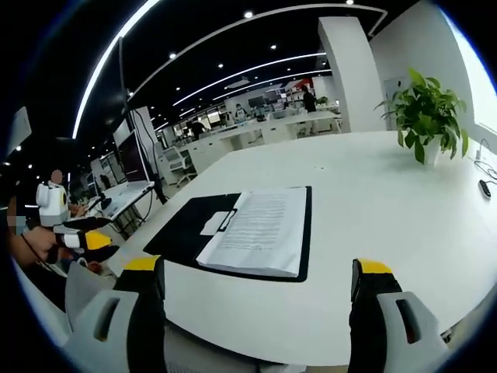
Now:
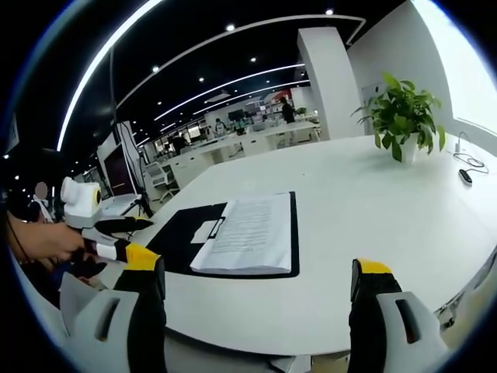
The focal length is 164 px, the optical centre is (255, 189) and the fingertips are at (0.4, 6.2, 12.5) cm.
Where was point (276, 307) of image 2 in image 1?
[278, 312]
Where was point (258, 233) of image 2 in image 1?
[269, 231]
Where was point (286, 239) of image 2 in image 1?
[297, 240]
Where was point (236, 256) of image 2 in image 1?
[244, 253]
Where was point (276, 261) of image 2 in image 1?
[284, 264]
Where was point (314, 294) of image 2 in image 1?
[319, 303]
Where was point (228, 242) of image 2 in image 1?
[237, 237]
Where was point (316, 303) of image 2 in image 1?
[320, 312]
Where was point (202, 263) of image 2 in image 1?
[209, 257]
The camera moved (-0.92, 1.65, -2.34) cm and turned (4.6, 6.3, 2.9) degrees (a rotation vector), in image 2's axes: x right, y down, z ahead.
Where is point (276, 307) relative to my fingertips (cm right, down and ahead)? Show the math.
In image 1: (278, 312)
Lens distortion: too large to triangulate
Depth by eye ≈ 20.6 cm
Right of the camera ≈ 3.2 cm
Down from the camera ≈ 18.2 cm
Offset = (right, down, depth) - fingertips = (3.2, 18.2, 20.6) - (0.4, 6.2, 12.5) = (2.8, 12.0, 8.1) cm
If I closed now, would that point be between the fingertips? no
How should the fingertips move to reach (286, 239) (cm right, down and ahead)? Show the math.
In image 1: (297, 240)
Lens distortion: small
Corrected for the turn = (297, 240) rotated by (-4.6, -6.3, -2.9) degrees = (282, 252)
Shift in y = 252 - 239 = 13 px
Pixels from centre = 252 - 189 = 63 px
Depth = (focal length × move down - pixels from centre × move ahead) / shift = (164 × 1.65 - 63 × (-2.34)) / 13 = (270.6 - (-147.42)) / 13 = 418.02 / 13 = 32.2 cm
Right of the camera ≈ 6.4 cm
Down from the camera ≈ 10.2 cm
Offset = (right, down, depth) - fingertips = (6.4, 10.2, 32.2) - (0.4, 6.2, 12.5) = (6.0, 4.0, 19.7) cm
If I closed now, would that point be between the fingertips? no
